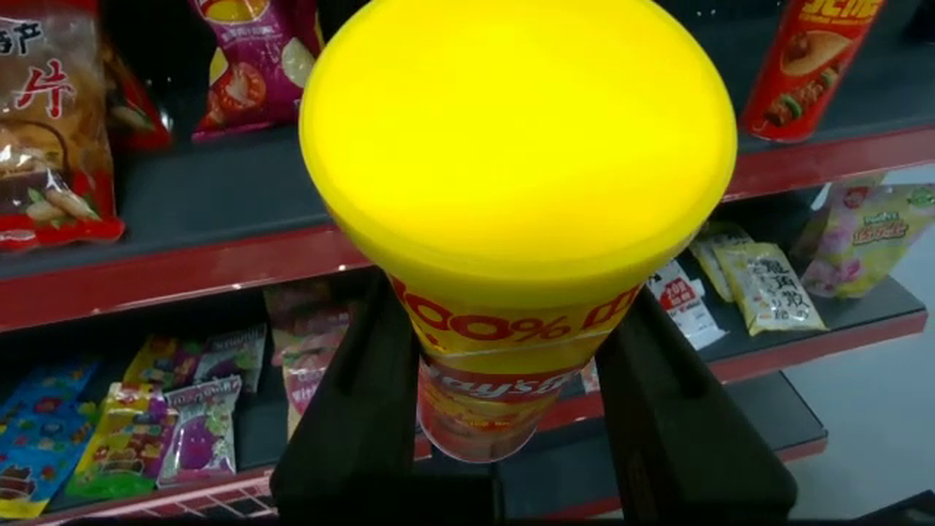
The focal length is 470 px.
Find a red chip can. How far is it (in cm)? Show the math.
Pixel: (826, 24)
Edges: (774, 43), (840, 79)
Span in pixels = √((840 − 774)² + (79 − 43)²) = 75 px
Real span ≈ 6.3 cm
Distance = focal length × real span / span in pixels = 470 × 6.3 / 75 = 39.5 cm
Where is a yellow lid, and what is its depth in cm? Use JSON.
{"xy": [517, 132], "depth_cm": 6.4}
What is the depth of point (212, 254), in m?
0.370
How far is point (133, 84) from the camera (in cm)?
47.6
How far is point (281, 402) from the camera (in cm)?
73.3
